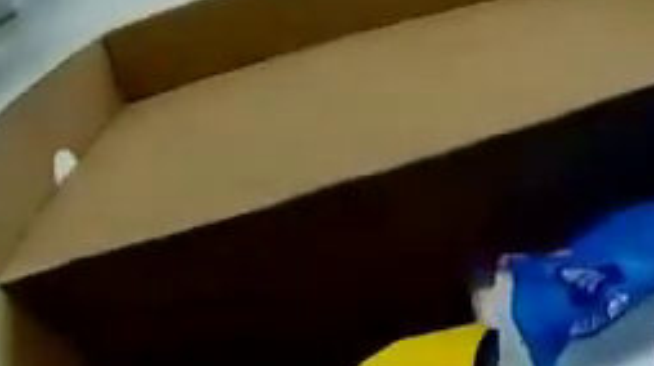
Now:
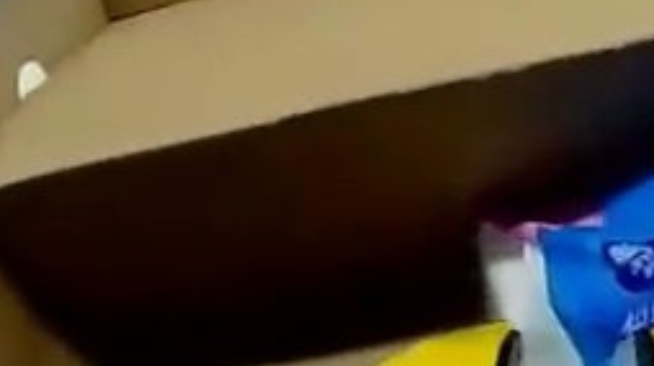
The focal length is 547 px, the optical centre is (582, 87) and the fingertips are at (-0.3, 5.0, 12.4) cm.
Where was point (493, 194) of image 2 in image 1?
[468, 240]
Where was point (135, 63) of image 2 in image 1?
[155, 144]
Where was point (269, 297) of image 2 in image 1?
[290, 338]
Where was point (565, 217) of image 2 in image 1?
[536, 252]
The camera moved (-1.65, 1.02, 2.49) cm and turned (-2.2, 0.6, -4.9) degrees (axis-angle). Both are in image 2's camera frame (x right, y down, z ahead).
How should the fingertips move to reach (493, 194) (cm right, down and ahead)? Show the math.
In image 1: (468, 240)
Lens distortion: too large to triangulate
Estimated depth ≈ 13.3 cm
Right of the camera = (x − centre x) × depth / focal length = (493 − 582) × 13.3 / 547 = -2.2 cm
Down from the camera = (y − centre y) × depth / focal length = (194 − 87) × 13.3 / 547 = 2.6 cm
Offset = (right, down, depth) − fingertips = (-2.2, 2.6, 13.3) − (-0.3, 5.0, 12.4) = (-1.9, -2.4, 0.9) cm
Between the fingers? no
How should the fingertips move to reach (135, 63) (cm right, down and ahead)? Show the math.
In image 1: (155, 144)
Lens distortion: too large to triangulate
Estimated depth ≈ 13.0 cm
Right of the camera ≈ -14.2 cm
Down from the camera ≈ -0.8 cm
Offset = (right, down, depth) − fingertips = (-14.2, -0.8, 13.0) − (-0.3, 5.0, 12.4) = (-13.9, -5.8, 0.6) cm
Between the fingers? no
